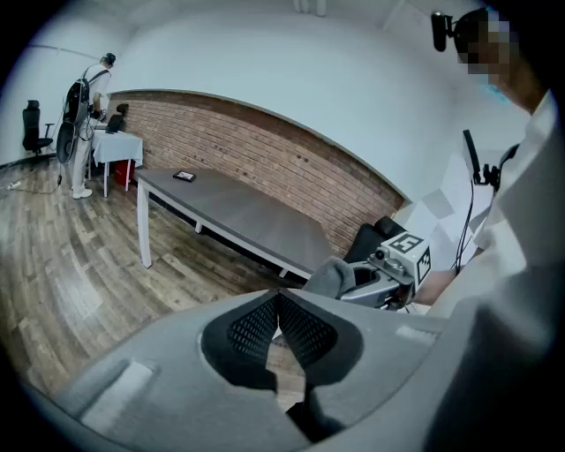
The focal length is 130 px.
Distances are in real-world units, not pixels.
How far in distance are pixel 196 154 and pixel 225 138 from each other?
39.1cm

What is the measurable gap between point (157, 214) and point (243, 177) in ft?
3.960

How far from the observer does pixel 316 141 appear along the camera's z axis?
106.7 centimetres

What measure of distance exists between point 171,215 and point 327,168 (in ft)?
6.178

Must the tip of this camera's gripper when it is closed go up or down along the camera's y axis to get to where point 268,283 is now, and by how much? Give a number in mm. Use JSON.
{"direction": "down", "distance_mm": 548}

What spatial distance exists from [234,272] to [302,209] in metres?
0.888

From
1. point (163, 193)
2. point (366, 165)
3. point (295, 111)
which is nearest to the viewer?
point (163, 193)

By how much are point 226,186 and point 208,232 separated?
0.780 metres

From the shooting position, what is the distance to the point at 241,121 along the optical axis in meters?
1.079

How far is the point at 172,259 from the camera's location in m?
0.962

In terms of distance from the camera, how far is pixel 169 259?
0.946 m

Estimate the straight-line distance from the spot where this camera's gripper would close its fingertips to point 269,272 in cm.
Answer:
138.4

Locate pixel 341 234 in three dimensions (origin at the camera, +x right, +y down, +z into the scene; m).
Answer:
(0.611, 0.108, 1.290)

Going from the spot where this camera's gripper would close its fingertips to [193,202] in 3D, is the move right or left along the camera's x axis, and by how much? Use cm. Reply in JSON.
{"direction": "left", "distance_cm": 40.4}

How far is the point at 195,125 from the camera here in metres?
1.125

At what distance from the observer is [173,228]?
4.177ft

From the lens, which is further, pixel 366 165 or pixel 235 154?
pixel 235 154

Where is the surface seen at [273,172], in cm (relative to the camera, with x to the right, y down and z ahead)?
(-7.5, -48.0, 120.0)

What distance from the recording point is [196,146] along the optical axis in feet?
3.922

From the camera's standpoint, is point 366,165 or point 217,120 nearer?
point 366,165

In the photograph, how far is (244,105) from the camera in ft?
3.359

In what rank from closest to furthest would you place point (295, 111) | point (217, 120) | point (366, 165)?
point (295, 111) < point (366, 165) < point (217, 120)

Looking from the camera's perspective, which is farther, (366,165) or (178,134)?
(178,134)

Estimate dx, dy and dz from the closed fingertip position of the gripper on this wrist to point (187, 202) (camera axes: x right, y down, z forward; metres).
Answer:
(-0.418, -0.146, 0.403)

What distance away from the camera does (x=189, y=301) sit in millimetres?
767

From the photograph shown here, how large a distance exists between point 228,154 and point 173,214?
3.530ft

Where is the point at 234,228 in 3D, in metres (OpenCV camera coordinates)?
(-0.194, 0.018, 0.536)
